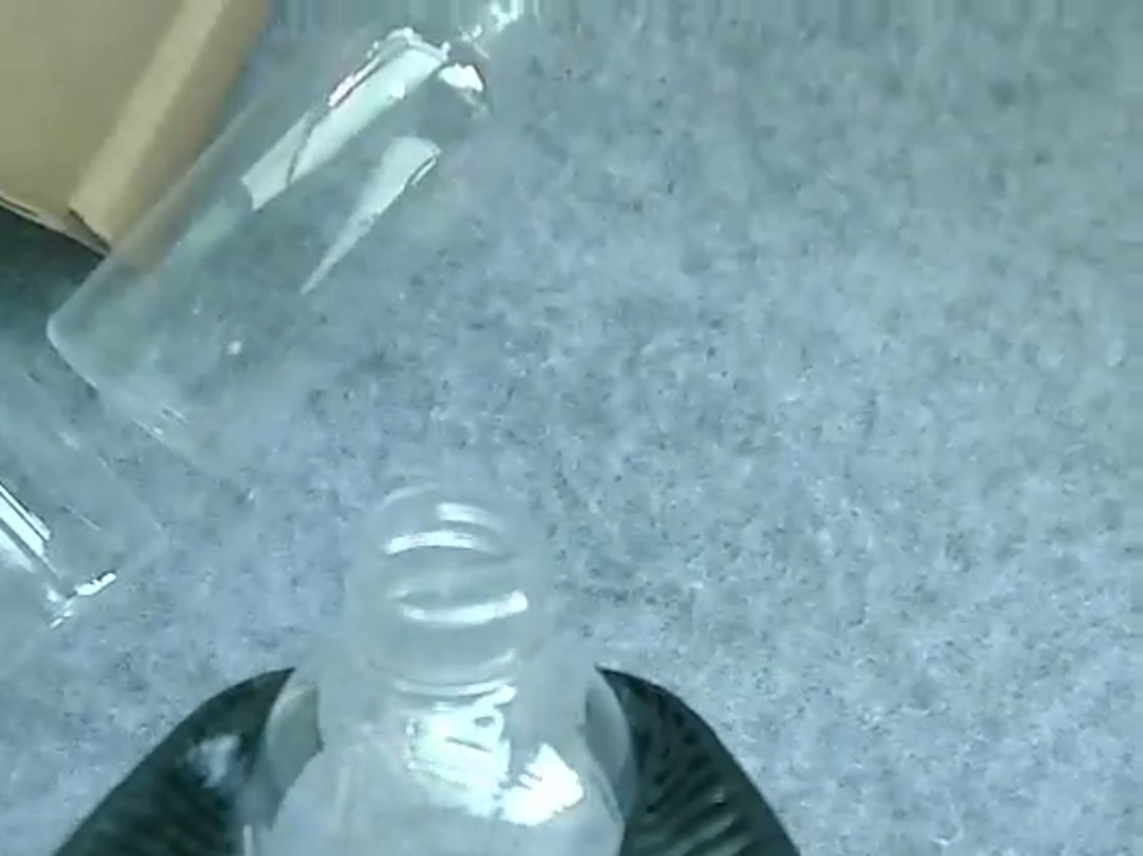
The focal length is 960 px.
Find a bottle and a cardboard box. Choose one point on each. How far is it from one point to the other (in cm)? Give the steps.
Bottle: at (255, 283), depth ~ 19.9 cm
Cardboard box: at (65, 108), depth ~ 18.8 cm
Gap across the image ~ 4.7 cm
Depth gap = 19.9 - 18.8 = 1.1 cm
Straight-line distance = sqrt(gap across the image**2 + depth gap**2) = sqrt(4.7**2 + 1.1**2) = 4.8 cm
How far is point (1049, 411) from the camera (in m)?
0.230
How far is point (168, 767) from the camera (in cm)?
9.6
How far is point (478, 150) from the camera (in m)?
0.204
